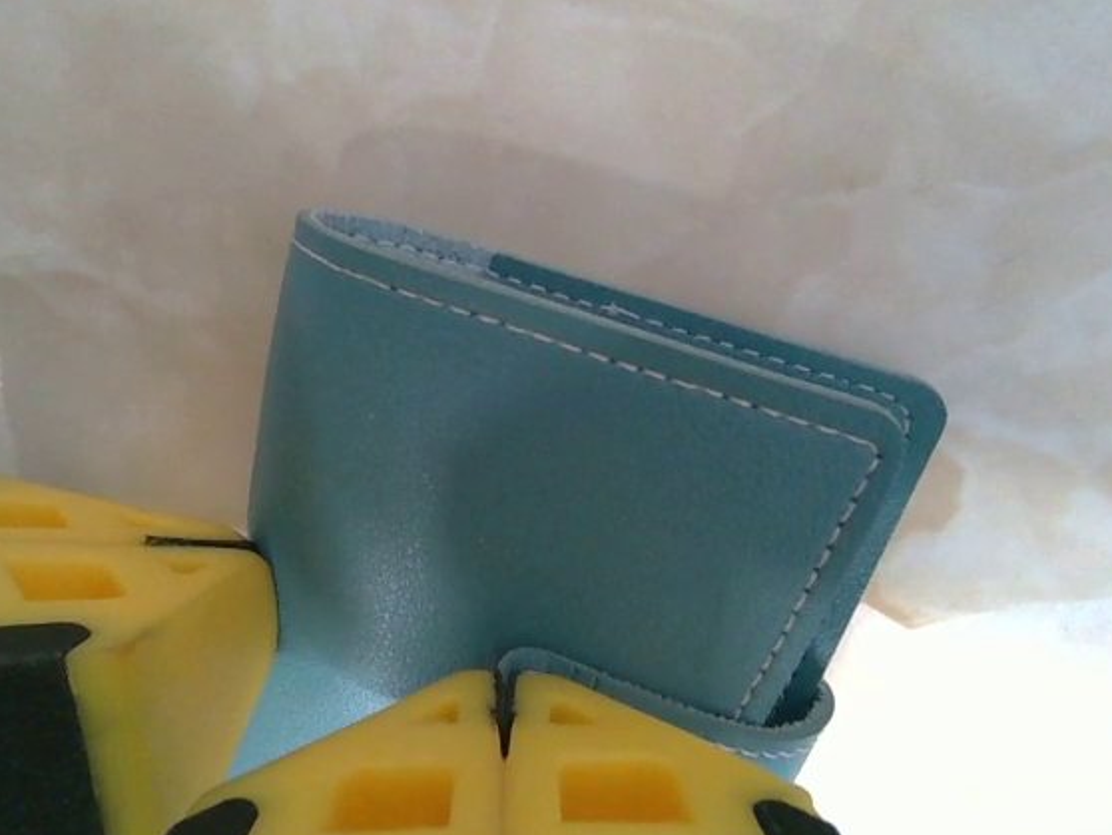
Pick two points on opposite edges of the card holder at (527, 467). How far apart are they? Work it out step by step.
Actual size ≈ 7.6 cm
Opposite edges: (253, 482), (867, 577)
Size in the image = √((867 - 253)² + (577 - 482)²) = 621 px
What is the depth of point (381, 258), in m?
0.081
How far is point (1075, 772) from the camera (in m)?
0.110
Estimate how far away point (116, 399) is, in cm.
11.2
